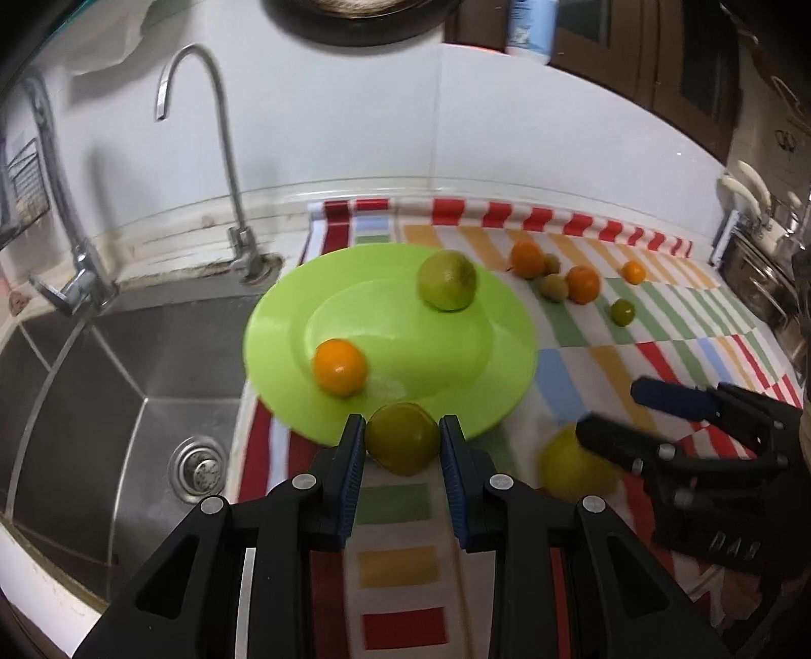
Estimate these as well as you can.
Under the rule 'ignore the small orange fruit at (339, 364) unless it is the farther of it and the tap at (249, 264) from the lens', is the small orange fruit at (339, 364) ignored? Yes.
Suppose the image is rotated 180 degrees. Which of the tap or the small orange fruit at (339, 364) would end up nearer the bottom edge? The tap.
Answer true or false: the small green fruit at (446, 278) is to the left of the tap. False.
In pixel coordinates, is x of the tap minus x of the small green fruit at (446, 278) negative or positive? Negative.
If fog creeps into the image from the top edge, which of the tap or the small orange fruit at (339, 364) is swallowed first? The tap.
